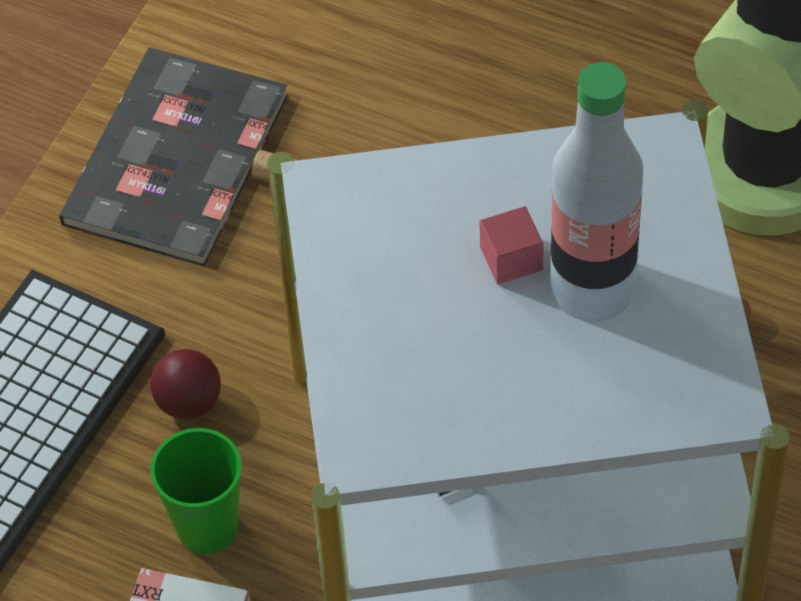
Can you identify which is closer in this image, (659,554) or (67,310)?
(659,554)

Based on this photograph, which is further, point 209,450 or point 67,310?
point 67,310

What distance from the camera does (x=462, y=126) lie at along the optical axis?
2.354 metres

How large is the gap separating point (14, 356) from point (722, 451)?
656 mm

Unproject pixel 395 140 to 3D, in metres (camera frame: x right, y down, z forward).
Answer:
(-0.005, -0.138, 2.348)

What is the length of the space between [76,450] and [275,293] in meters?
0.221

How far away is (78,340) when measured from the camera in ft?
7.302

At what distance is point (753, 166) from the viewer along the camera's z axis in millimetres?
2245

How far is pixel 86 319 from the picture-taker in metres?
2.235

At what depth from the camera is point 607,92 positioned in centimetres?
170.9

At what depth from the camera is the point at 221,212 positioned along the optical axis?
229.3cm

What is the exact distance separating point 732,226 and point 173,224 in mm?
471

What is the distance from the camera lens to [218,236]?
229.6 centimetres

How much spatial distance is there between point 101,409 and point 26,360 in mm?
79

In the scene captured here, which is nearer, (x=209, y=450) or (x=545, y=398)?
(x=545, y=398)

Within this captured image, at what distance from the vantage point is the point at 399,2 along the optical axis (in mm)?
2435

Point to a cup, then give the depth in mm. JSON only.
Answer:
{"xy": [199, 480], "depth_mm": 2128}

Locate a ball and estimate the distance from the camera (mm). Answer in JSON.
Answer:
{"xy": [185, 384], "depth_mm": 2154}

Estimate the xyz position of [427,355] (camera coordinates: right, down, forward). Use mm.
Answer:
(19, 38, 1879)
